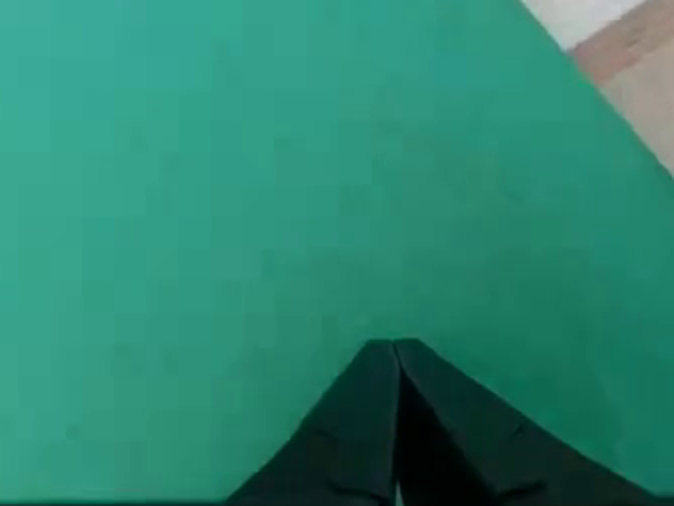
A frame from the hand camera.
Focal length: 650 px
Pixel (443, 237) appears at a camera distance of 110 mm.
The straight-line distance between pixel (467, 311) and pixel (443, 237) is 13 mm.
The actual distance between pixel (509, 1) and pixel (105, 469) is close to 109 mm.
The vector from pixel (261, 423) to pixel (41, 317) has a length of 48 mm.
